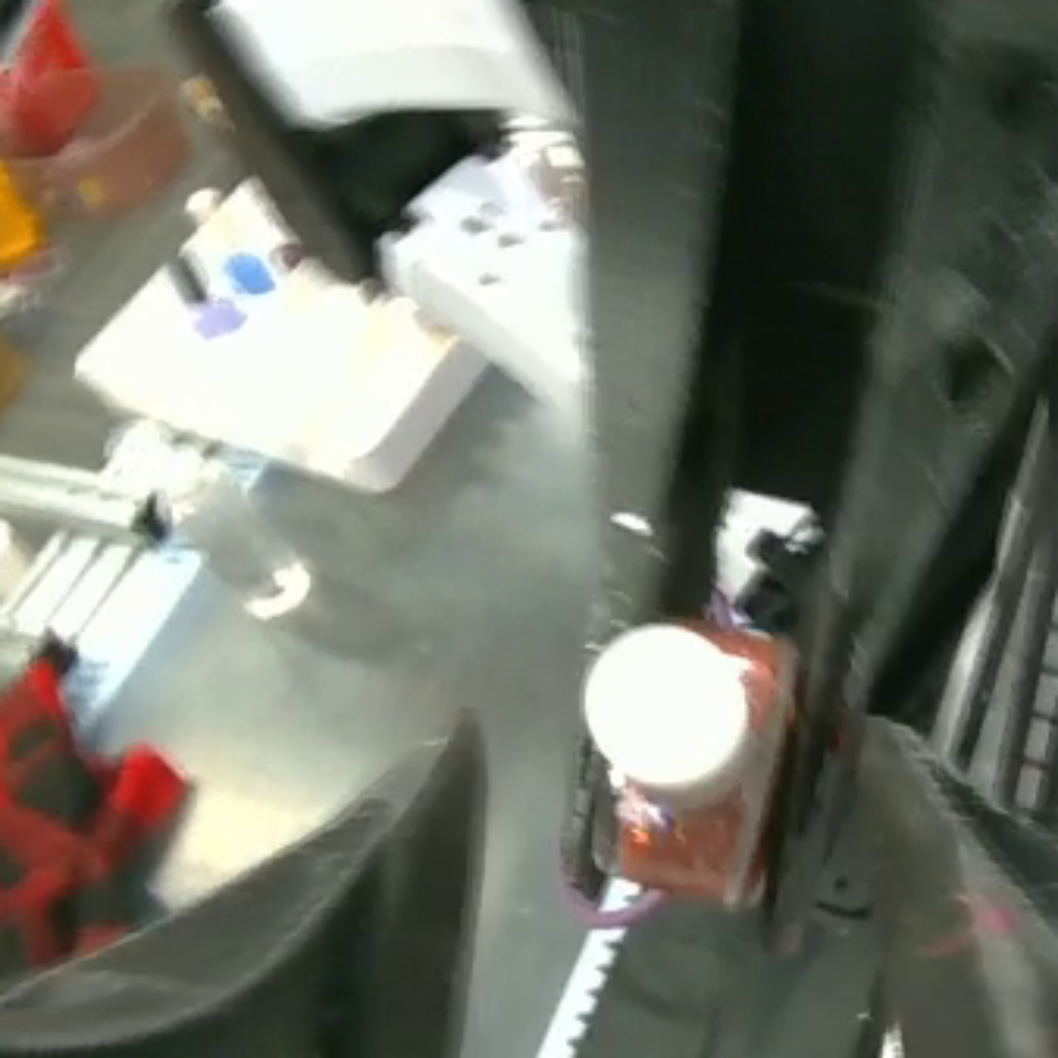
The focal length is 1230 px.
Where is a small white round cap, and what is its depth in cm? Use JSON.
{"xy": [668, 693], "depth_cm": 14.3}
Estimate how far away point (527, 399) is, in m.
0.755
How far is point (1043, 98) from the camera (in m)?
0.134
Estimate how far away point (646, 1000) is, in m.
0.523
